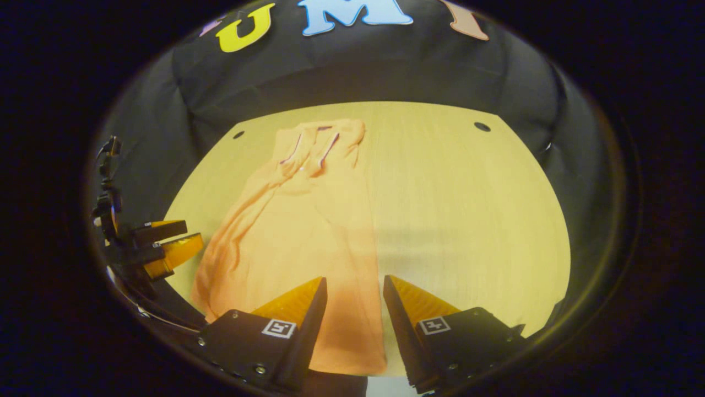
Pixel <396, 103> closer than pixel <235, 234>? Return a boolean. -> False
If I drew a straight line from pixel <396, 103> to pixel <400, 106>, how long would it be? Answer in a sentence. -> The distance separating pixel <396, 103> and pixel <400, 106> is roughly 24 mm.
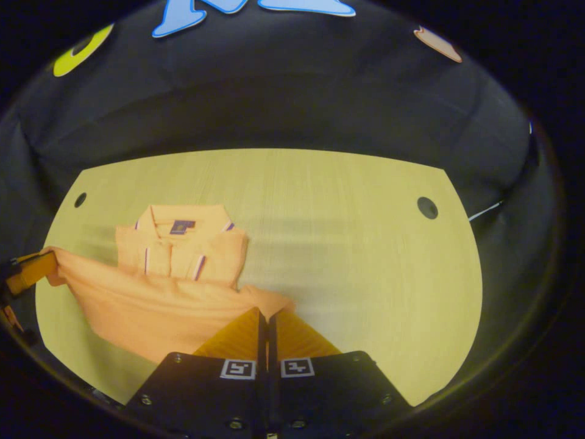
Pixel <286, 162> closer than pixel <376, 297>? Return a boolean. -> False
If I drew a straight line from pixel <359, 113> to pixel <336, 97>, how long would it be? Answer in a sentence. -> The distance separating pixel <359, 113> and pixel <336, 97> is roughly 64 mm.
